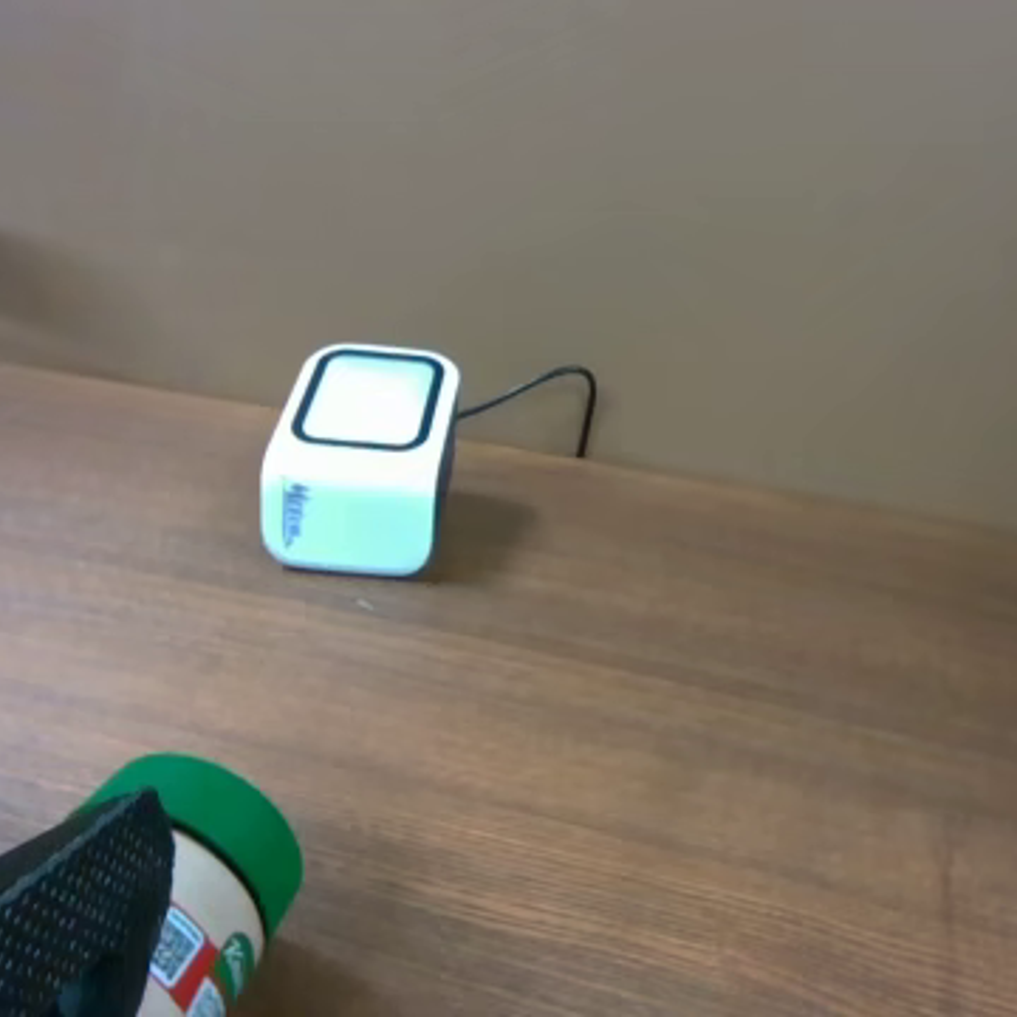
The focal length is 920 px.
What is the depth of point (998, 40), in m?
0.49
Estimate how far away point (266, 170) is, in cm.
60.1
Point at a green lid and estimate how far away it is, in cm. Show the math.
Location: (216, 806)
Edge pixels: (130, 764), (295, 889)
Size in the image = sqrt((295 - 130)**2 + (889 - 764)**2) = 207 px
Physical size ~ 5.7 cm
Distance from the camera = focal length * physical size / size in the image = 920 * 5.7 / 207 = 25.3 cm
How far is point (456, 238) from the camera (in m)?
0.60
